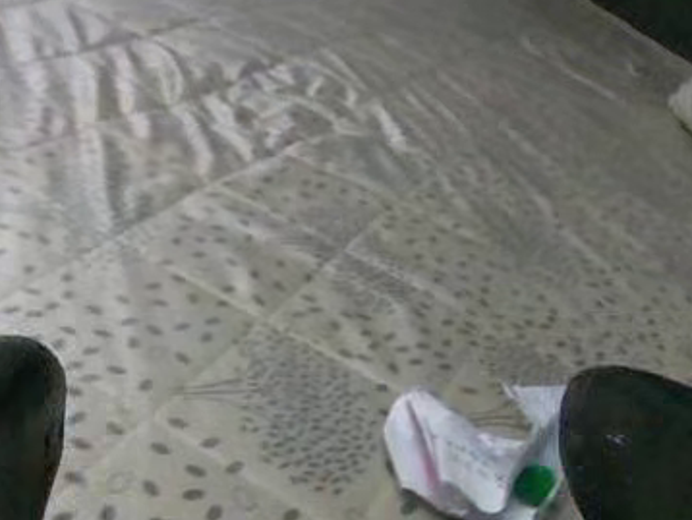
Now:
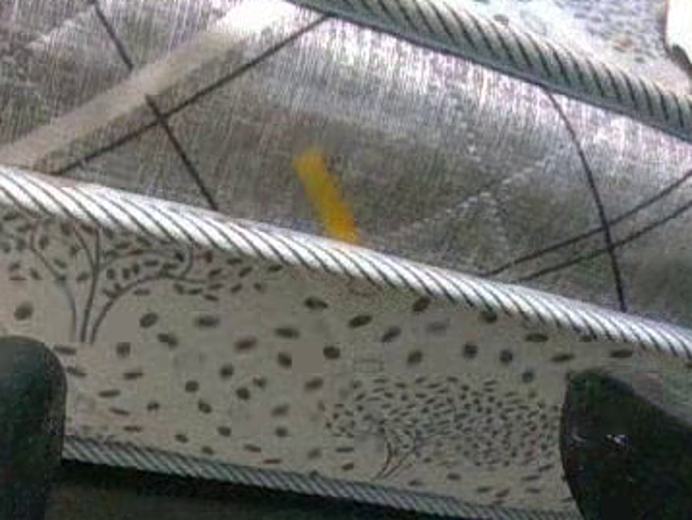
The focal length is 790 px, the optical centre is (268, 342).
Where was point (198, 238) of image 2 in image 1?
out of view
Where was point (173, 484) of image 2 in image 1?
out of view
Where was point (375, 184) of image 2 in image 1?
out of view
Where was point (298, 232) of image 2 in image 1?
out of view
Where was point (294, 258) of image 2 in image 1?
out of view
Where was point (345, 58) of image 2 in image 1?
out of view
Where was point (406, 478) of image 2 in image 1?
out of view
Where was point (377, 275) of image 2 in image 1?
out of view
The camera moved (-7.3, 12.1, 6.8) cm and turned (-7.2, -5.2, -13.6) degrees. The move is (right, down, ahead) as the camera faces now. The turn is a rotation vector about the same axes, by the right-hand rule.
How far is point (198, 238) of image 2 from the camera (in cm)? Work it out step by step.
In image 1: out of view, so can't triangulate
Depth by eye ≈ 21.8 cm
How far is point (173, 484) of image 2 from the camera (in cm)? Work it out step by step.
In image 1: out of view, so can't triangulate
Depth by eye ≈ 34.7 cm
